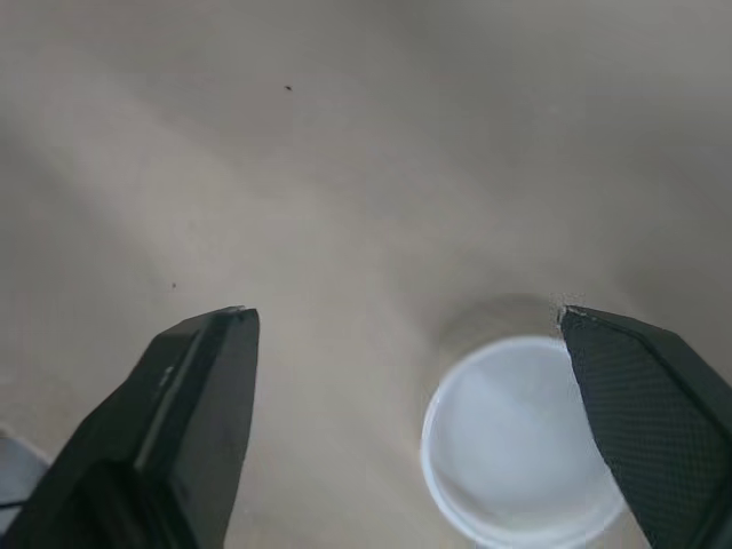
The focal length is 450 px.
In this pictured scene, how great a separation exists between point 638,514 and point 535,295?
0.214 ft

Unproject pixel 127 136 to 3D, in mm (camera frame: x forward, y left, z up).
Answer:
(143, 77, 44)

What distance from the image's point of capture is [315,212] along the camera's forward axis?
13.7 cm

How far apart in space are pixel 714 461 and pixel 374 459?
0.089 m

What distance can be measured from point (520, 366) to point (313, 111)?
98mm

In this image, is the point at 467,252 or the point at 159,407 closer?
the point at 159,407

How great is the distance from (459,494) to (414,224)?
0.258 feet

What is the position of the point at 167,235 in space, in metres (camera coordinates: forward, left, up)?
(0.141, 0.063, 0.013)

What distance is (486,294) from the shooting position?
0.131 metres

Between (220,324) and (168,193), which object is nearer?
(220,324)

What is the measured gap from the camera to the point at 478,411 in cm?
12.9

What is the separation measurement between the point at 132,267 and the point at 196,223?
0.082ft

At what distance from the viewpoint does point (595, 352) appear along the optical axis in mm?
88

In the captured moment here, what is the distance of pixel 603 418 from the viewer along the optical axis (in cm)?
8.5

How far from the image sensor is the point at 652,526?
2.76 inches

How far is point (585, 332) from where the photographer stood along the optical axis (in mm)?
93

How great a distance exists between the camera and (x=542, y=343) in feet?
0.421

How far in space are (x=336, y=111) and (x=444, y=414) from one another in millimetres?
96

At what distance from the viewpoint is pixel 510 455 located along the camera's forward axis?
126 mm

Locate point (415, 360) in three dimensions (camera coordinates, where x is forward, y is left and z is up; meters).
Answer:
(0.132, -0.014, -0.025)

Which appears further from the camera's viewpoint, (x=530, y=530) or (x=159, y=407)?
(x=530, y=530)
